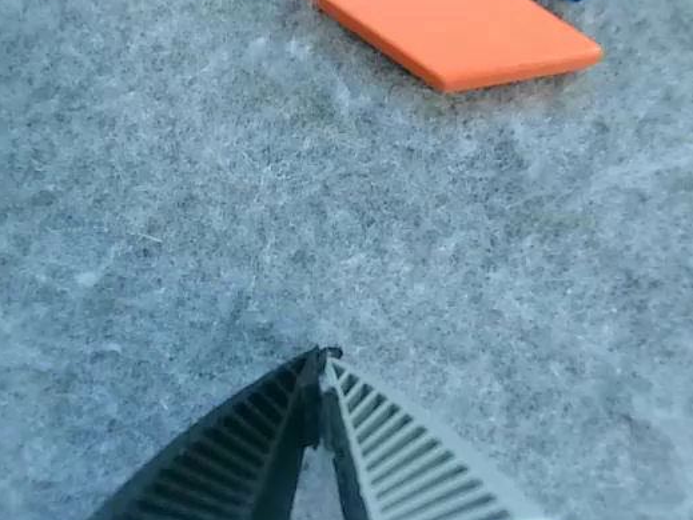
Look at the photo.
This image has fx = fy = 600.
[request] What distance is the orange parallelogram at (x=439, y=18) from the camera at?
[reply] Close to 5.3 in.
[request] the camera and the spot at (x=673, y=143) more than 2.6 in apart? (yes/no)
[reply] Yes.
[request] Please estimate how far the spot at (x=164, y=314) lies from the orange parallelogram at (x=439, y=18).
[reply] I get 3.6 in.
